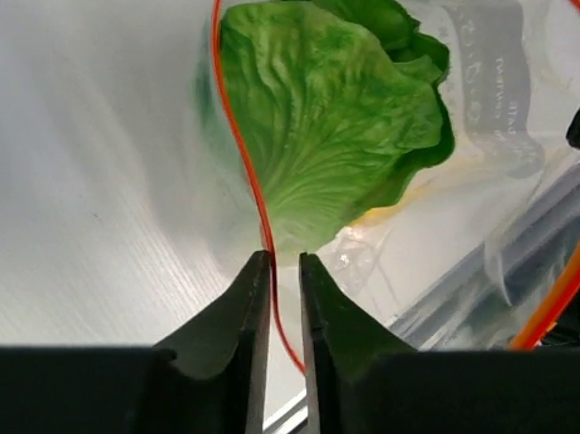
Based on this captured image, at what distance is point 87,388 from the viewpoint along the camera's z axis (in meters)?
0.032

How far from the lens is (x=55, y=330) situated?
33.4 cm

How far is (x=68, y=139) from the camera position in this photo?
0.329 metres

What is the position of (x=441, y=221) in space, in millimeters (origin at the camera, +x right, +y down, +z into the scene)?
(145, 4, 468)

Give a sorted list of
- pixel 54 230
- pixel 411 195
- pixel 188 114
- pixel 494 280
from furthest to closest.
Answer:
pixel 494 280 > pixel 411 195 > pixel 188 114 > pixel 54 230

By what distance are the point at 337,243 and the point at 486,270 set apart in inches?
7.20

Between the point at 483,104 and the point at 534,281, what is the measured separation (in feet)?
0.649

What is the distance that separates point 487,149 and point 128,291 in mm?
364

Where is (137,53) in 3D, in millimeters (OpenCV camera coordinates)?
(-108, -116, 343)

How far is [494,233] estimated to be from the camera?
1.641 ft

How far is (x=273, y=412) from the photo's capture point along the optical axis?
1.343 ft

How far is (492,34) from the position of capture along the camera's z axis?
48.3 cm

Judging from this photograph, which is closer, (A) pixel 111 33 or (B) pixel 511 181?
(A) pixel 111 33

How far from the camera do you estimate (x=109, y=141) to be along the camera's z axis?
339 millimetres

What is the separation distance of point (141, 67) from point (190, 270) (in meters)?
0.152

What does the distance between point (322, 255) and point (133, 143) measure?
17.5 cm

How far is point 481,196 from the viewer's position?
48.9cm

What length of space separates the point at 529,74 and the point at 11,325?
52.4 centimetres

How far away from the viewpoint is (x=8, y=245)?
1.045 feet

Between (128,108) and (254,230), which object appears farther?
(254,230)

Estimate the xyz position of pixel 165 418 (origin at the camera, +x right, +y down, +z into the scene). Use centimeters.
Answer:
(-1.0, 1.7, 4.2)

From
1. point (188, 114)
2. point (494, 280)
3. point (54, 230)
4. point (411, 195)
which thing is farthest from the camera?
point (494, 280)

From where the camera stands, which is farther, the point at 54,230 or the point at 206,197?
the point at 206,197
